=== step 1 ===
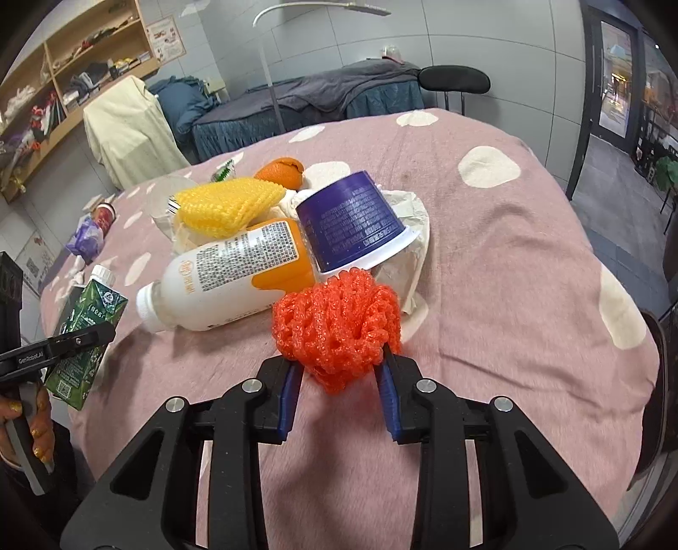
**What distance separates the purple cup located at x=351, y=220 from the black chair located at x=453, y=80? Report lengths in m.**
1.130 m

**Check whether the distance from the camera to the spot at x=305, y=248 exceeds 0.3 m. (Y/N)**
N

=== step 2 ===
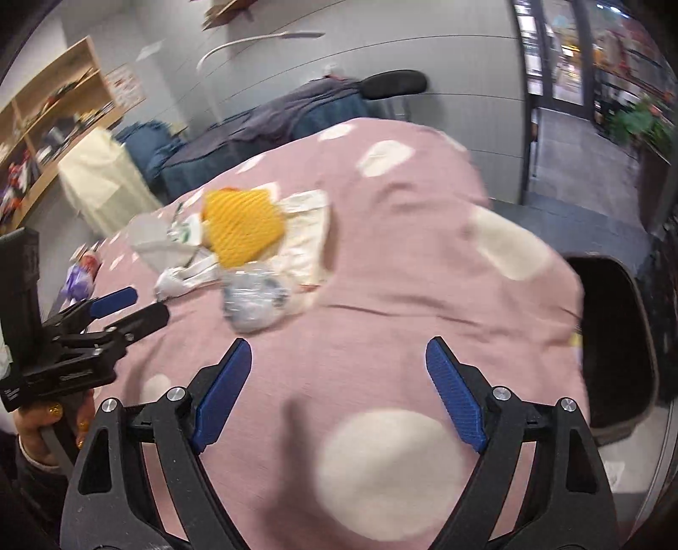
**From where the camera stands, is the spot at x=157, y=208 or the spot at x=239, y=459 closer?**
the spot at x=239, y=459

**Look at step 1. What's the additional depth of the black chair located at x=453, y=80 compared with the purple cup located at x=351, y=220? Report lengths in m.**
0.647 m

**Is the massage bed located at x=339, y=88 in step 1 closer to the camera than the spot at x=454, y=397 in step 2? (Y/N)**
N

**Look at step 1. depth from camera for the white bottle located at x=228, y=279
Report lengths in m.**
0.153 m

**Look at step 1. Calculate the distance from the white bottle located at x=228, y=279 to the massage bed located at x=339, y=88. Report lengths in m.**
0.823 m

